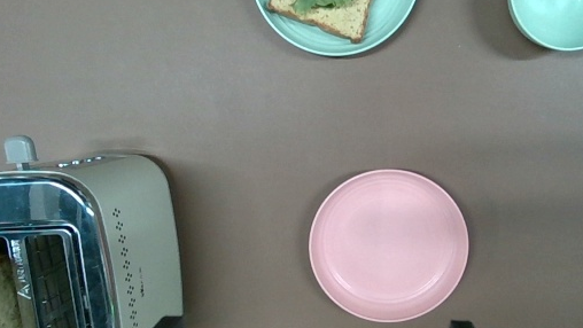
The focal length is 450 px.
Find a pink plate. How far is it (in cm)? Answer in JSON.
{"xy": [390, 233], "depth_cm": 57.8}
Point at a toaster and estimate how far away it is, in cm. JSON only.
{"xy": [84, 227], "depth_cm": 40.4}
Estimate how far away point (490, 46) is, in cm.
54.7
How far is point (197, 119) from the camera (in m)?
0.564
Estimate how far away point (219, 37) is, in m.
0.549
